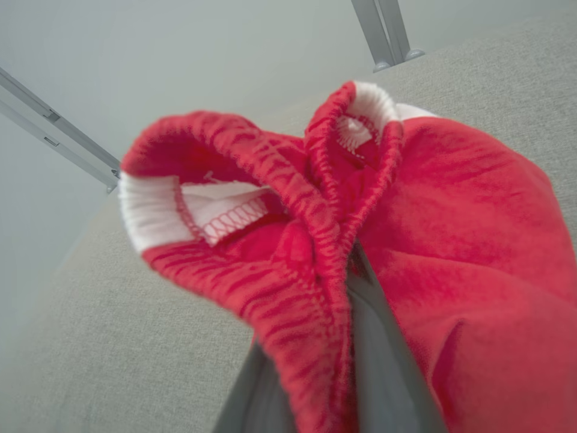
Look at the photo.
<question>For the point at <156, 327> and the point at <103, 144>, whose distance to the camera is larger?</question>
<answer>the point at <103, 144></answer>
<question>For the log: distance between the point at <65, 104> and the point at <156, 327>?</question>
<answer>about 0.974m</answer>
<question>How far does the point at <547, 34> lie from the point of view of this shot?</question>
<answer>about 0.225m</answer>
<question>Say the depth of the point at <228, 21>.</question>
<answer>about 0.619m</answer>
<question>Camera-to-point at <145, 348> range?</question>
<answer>about 0.266m</answer>
